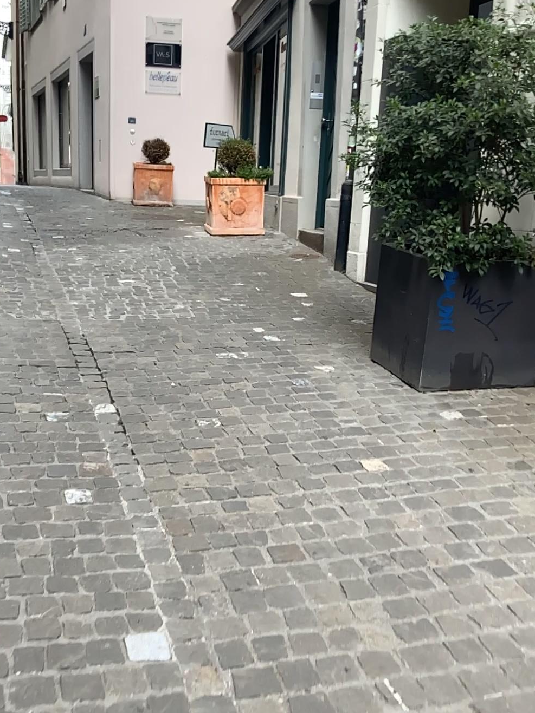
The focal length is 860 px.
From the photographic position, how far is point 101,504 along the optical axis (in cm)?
281

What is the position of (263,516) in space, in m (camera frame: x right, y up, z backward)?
(-0.01, -0.52, -2.79)

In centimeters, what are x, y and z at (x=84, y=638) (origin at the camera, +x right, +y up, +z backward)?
(-45, -70, -210)

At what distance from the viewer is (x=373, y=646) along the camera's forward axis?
2150 millimetres

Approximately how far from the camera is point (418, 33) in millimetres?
4095

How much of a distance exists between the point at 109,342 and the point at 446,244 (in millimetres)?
1902

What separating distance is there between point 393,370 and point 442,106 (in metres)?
1.21

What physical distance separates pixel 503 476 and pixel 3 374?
226 cm

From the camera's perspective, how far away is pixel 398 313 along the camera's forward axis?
13.6 feet

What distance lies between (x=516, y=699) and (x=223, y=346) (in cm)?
296

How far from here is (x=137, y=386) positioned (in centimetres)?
396

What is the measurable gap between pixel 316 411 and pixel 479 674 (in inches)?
69.8

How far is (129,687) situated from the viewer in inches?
76.4

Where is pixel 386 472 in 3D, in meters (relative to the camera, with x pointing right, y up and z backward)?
(0.43, -0.42, -3.14)

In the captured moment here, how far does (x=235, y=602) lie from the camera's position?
91.2 inches

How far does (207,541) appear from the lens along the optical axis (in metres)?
2.62

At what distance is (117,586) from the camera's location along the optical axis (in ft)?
7.70
